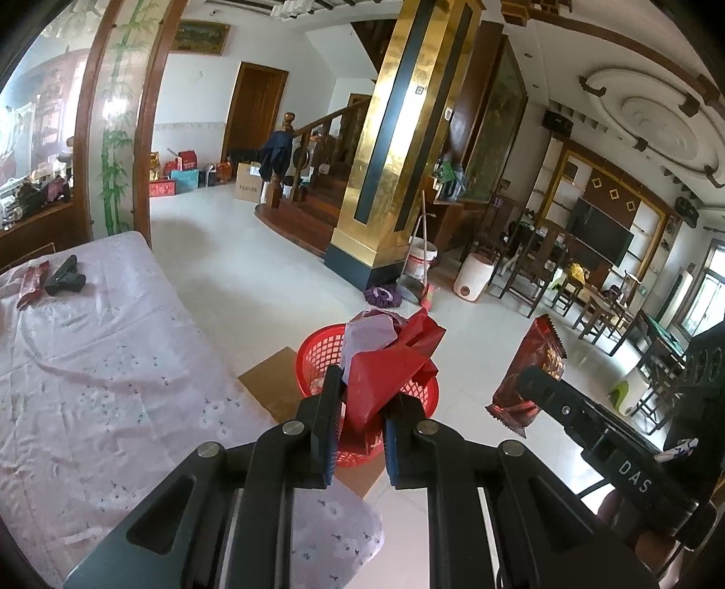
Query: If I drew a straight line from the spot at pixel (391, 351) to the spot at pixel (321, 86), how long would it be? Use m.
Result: 6.00 m.
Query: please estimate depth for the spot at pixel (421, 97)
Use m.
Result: 1.36 m.
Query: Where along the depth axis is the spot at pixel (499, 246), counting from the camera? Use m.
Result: 2.77 m.
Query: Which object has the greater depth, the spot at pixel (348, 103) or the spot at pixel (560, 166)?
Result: The spot at pixel (348, 103).
